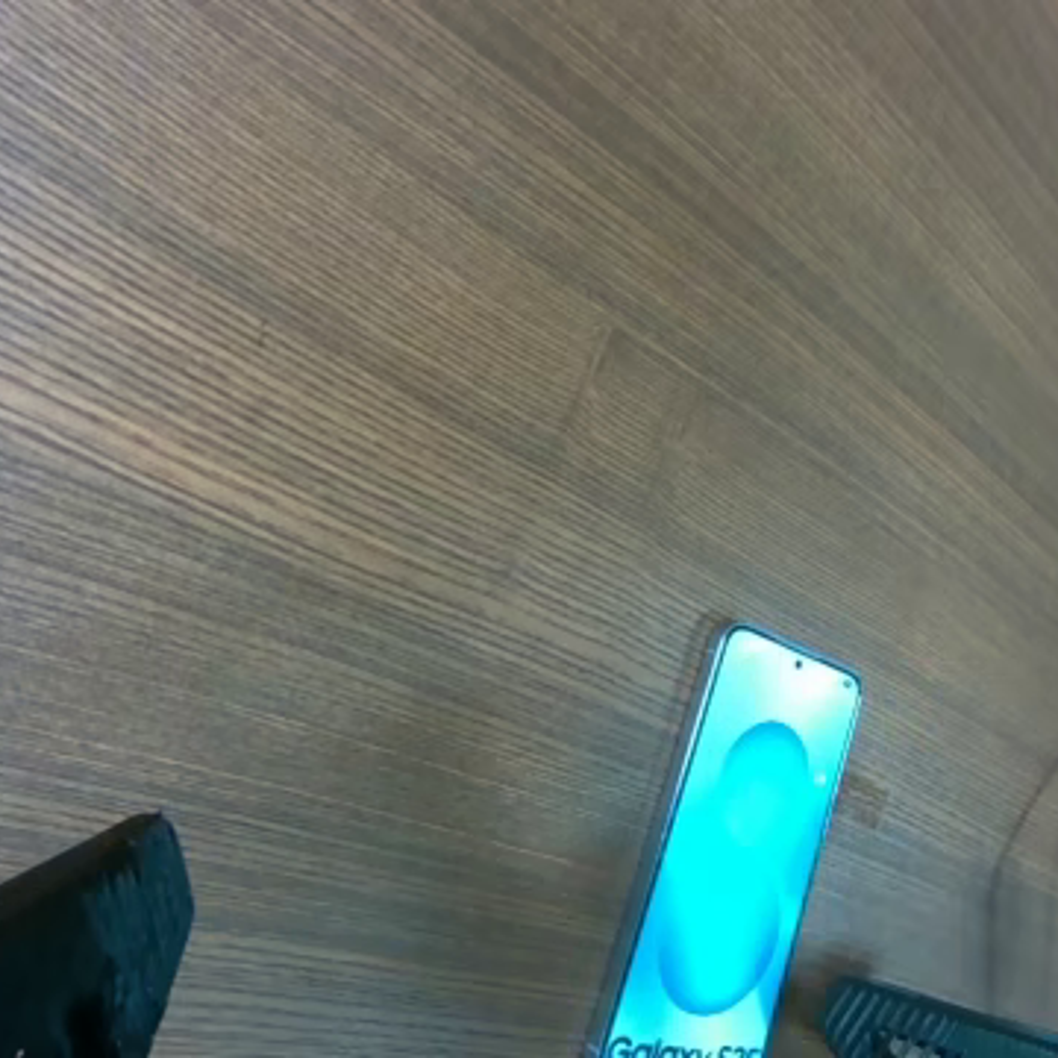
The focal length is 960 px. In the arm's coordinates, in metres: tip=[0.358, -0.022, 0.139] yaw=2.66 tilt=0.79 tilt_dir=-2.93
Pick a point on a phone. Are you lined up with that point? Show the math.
Phone: pixel (703, 953)
Spot straight below the gripper: (237, 680)
Gap right in the picture ≈ 0.138 m
Gap up in the picture ≈ -0.096 m
Picture right, in the arm's axes = (cos(yaw), sin(yaw)) = (cos(2.66), sin(2.66)) = (-0.886, 0.463)
Picture up, in the arm's axes = (-sin(yaw), cos(yaw)) = (-0.463, -0.886)
Move = gap right × picture right + gap up × picture up = 0.138 × (-0.886, 0.463) + (-0.096) × (-0.463, -0.886) = (-0.078, 0.149) m
New position = tip + move = (0.358, -0.022) + (-0.078, 0.149) = (0.280, 0.127) m
Length of the move = √((-0.078)² + 0.149²) = 0.168 m
Lined up (within 0.02 m)? 0.168 ≥ 0.02, so no
